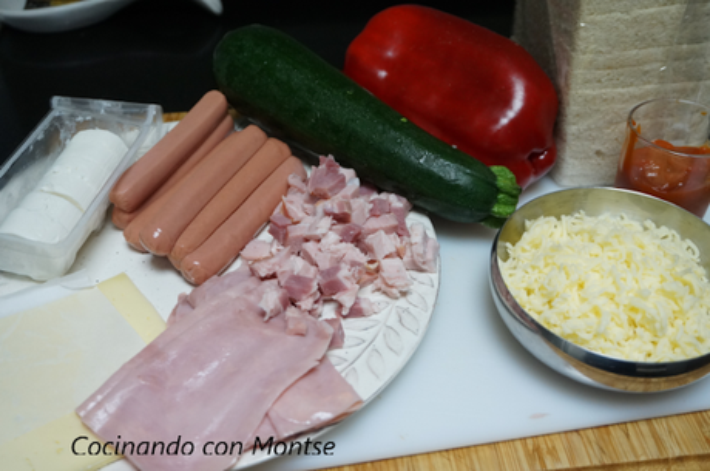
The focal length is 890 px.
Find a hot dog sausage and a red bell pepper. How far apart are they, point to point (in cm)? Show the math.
Hot dog sausage: at (199, 189), depth ~ 55.1 cm
Red bell pepper: at (460, 85), depth ~ 60.5 cm
Difference across the image ~ 18.3 cm
Depth difference = 60.5 - 55.1 = 5.4 cm
Total distance = sqrt(difference across the image**2 + depth difference**2) = sqrt(18.3**2 + 5.4**2) = 19.1 cm
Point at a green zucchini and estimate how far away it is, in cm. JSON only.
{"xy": [355, 127], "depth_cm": 57.5}
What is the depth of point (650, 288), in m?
0.495
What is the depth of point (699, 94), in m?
0.580
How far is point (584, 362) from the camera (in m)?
0.464
